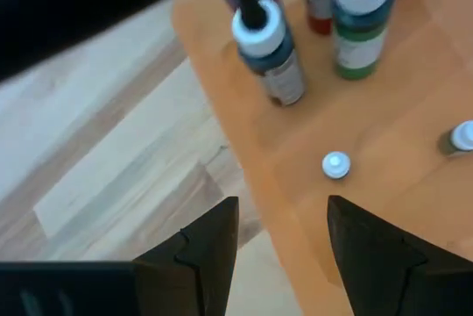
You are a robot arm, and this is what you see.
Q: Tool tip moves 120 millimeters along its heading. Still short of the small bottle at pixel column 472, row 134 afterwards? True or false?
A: False.
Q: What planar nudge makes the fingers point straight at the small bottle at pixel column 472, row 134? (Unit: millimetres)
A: 122 millimeters right and 11 millimeters up, roughly.
